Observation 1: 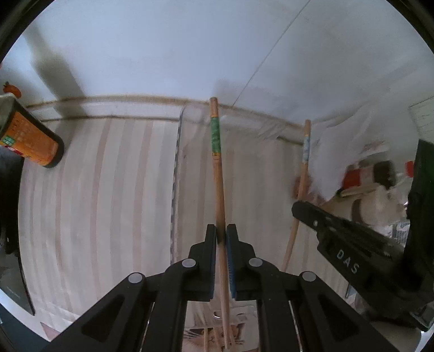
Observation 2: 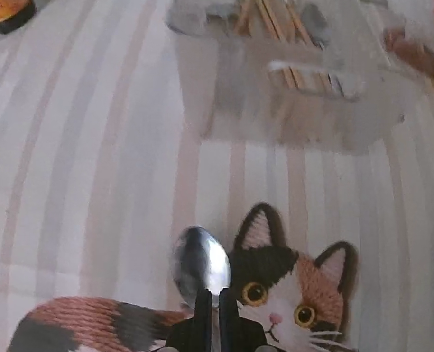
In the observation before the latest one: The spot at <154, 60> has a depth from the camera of 0.167 m.
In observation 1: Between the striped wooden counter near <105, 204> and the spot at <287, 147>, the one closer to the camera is the striped wooden counter near <105, 204>.
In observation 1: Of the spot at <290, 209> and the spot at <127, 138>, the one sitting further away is the spot at <290, 209>.
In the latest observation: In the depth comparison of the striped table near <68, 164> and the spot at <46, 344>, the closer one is the spot at <46, 344>.
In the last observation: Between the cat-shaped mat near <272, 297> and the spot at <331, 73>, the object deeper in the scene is the cat-shaped mat near <272, 297>.
